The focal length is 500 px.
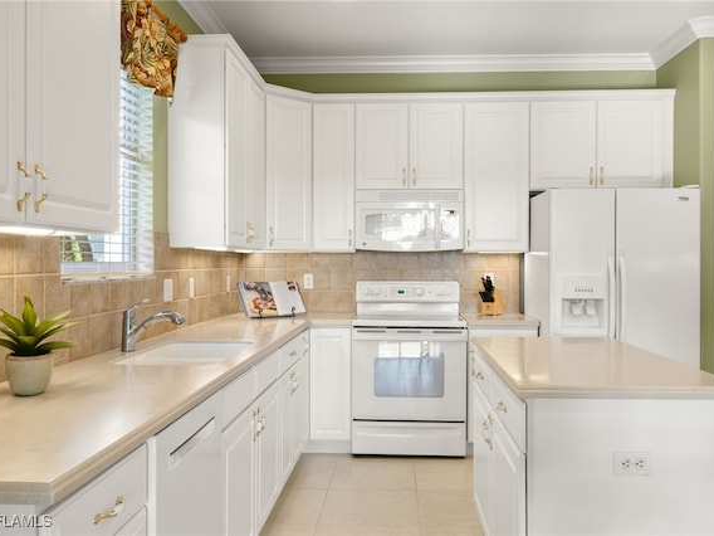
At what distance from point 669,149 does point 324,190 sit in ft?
8.18

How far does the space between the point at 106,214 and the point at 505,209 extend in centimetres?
279

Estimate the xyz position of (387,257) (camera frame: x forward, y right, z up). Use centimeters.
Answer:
(398, 25, 9)

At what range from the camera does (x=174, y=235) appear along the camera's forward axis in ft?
9.01

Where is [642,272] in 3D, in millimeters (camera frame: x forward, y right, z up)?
(3151, 1818, -28)

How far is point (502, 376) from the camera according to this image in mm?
1724

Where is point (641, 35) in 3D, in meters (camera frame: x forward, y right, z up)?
(3.43, 1.97, 1.60)

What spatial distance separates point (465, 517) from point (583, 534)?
117 cm

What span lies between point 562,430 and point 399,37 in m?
2.88

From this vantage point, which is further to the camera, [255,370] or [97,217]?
[255,370]

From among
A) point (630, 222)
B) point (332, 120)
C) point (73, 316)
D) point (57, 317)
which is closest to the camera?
point (57, 317)

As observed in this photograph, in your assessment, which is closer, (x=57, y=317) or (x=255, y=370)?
(x=57, y=317)

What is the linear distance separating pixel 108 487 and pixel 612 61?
418cm

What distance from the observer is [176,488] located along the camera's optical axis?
135cm

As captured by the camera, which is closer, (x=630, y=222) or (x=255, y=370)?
(x=255, y=370)

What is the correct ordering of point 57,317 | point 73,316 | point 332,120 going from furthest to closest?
point 332,120, point 73,316, point 57,317

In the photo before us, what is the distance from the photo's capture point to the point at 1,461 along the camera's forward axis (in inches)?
37.0

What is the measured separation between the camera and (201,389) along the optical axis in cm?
149

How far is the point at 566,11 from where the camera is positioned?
311 cm

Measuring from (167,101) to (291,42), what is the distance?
1.23 metres

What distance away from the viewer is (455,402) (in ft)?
10.9

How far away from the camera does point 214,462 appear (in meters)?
1.64

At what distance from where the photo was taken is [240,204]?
299cm
